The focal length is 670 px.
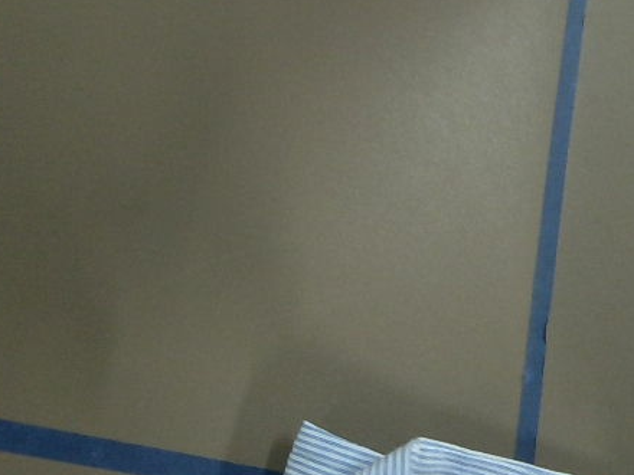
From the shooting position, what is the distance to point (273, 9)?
28.6cm

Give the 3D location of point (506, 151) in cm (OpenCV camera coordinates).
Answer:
(8.6, -3.9, 29.9)

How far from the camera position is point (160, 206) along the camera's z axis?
257mm

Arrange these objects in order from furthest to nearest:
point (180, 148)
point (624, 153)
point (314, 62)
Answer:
1. point (624, 153)
2. point (314, 62)
3. point (180, 148)

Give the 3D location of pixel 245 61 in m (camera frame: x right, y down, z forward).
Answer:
(-0.029, -0.072, 0.278)

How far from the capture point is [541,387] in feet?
0.913

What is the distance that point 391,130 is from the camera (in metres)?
0.287

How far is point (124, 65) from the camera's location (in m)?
0.265

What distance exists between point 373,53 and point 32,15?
0.440 feet

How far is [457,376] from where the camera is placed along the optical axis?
271 mm

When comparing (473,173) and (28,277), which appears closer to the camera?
(28,277)

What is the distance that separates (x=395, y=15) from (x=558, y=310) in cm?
15.0

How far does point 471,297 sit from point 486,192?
48mm

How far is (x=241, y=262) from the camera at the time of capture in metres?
0.259

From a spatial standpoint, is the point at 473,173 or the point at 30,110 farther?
the point at 473,173

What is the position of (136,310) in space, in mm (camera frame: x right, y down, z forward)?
(-65, 26, 247)

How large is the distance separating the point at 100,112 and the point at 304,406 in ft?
0.440

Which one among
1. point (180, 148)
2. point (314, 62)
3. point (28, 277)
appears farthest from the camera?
point (314, 62)

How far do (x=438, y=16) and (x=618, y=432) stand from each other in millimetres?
203

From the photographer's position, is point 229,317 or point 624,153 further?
point 624,153

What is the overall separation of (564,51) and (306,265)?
0.551ft

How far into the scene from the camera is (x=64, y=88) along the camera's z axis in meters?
0.258

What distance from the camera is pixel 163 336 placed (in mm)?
247
